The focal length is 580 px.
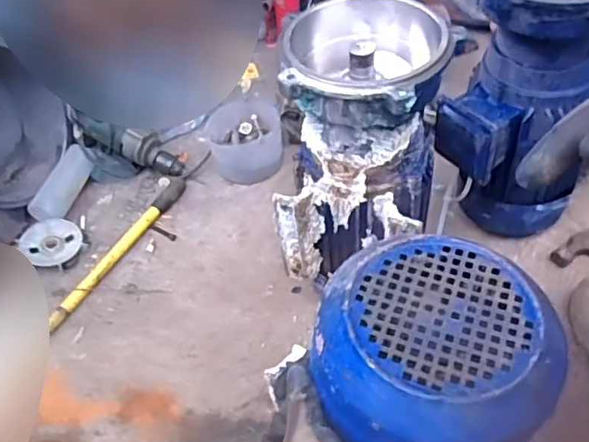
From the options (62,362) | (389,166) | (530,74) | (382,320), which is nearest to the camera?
(382,320)

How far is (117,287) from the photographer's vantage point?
3.334 feet

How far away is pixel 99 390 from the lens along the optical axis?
894mm

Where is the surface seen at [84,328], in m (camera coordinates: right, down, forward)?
(-0.350, 0.180, 0.968)

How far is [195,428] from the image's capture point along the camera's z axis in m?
0.841

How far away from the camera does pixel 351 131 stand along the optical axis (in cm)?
65.6

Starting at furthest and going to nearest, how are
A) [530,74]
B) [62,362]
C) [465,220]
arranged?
[465,220]
[62,362]
[530,74]

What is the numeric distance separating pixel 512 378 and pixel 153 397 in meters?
0.633

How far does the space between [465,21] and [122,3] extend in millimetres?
855

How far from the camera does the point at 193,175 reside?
46.99 inches

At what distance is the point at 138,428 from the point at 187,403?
0.076 m

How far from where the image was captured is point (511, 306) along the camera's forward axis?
0.418 metres

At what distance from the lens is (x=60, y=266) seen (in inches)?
41.11

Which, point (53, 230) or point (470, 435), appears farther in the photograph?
point (53, 230)

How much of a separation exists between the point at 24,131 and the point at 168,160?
1.110 ft

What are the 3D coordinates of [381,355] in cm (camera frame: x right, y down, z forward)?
(6.0, 9.2, 39.8)

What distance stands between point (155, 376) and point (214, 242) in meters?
0.280

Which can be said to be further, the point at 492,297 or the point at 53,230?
the point at 53,230

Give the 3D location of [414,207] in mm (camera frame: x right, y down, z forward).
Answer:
(153, -17, 740)

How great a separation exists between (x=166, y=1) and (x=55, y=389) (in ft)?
3.286

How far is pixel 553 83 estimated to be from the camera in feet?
2.548

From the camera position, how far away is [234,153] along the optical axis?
1.127 m

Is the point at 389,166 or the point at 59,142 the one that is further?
the point at 59,142
